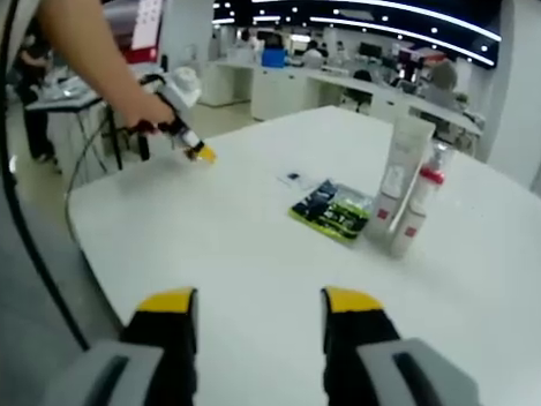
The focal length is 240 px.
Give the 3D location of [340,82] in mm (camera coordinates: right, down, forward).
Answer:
(786, -1300, 2327)

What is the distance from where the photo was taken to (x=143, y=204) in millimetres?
358

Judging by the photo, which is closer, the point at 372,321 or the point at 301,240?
the point at 372,321

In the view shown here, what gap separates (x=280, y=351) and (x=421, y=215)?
0.740 feet

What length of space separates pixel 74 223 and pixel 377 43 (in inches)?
250.20

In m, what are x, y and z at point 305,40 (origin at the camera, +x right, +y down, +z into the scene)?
(0.818, -3.589, 4.476)

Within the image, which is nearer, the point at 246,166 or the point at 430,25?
the point at 246,166

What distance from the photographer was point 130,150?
1.89 m

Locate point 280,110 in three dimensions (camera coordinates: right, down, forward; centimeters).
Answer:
(13.6, -115.0, 284.6)

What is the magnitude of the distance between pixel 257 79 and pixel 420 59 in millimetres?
3336

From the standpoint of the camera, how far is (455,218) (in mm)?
400

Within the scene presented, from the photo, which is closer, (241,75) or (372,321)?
(372,321)

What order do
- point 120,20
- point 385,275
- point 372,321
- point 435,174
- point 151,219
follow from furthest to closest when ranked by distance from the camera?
1. point 120,20
2. point 151,219
3. point 385,275
4. point 435,174
5. point 372,321

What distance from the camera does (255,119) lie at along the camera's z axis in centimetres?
315.3

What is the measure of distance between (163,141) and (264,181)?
184.8 cm

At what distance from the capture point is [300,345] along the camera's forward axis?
0.21 metres

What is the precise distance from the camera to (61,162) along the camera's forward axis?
1.25m

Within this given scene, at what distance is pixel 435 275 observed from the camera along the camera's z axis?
0.928 feet

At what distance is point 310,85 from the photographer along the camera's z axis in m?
2.59

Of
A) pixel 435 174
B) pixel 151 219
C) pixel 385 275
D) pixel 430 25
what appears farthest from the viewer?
pixel 430 25

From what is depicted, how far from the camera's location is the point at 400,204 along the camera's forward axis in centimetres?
29.7

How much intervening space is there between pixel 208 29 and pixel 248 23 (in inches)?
48.75

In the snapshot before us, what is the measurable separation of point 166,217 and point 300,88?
8.641ft
